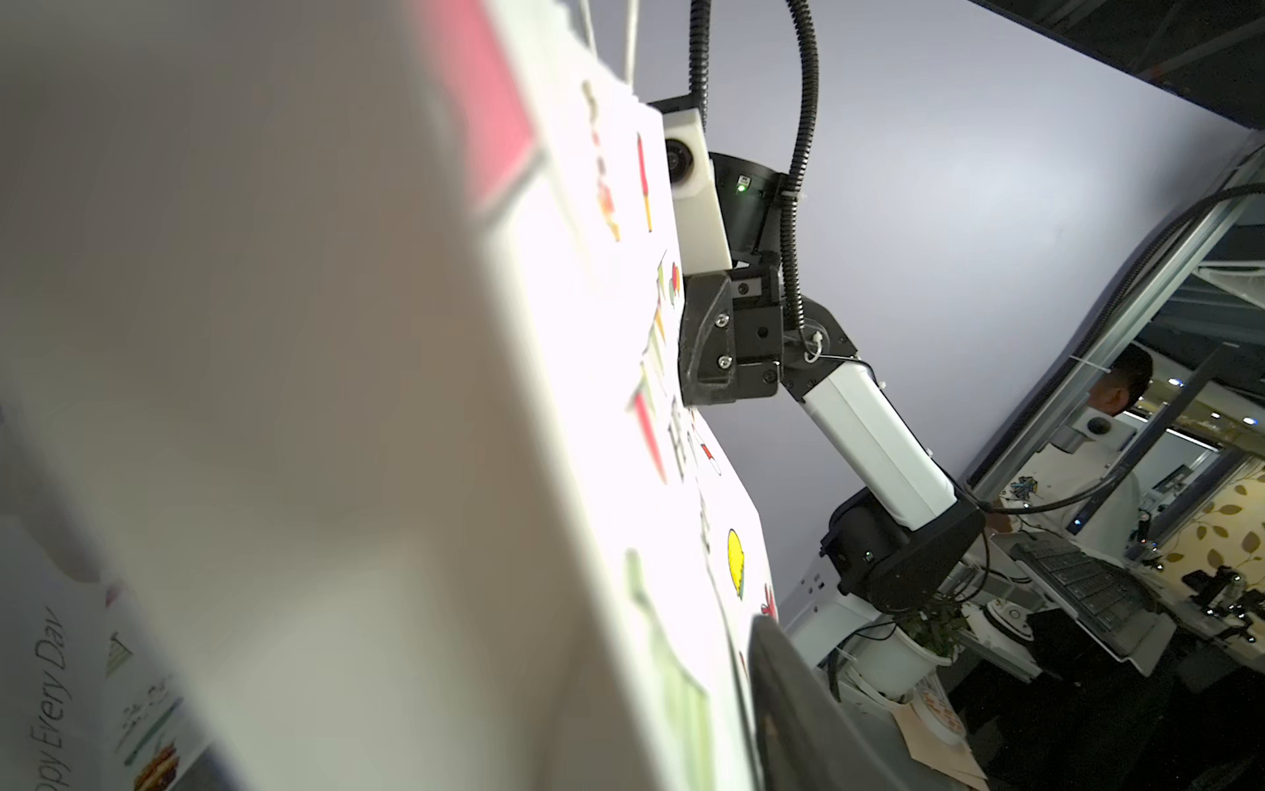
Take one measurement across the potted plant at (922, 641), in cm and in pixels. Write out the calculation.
Real size: about 20.6 cm
Opposite edges: (864, 681), (962, 615)
Size in pixels = sqrt((962 - 864)^2 + (681 - 615)^2) = 118 px
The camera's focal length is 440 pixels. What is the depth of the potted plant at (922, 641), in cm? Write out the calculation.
Depth = focal length * real size / size in pixels = 440 * 20.6 / 118 = 76.8 cm
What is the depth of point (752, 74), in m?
0.625
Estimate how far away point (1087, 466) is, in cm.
62.3
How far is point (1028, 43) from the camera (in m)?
0.554
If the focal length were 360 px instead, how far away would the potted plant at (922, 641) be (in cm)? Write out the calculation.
Depth = focal length * real size / size in pixels = 360 * 20.6 / 118 = 62.8 cm
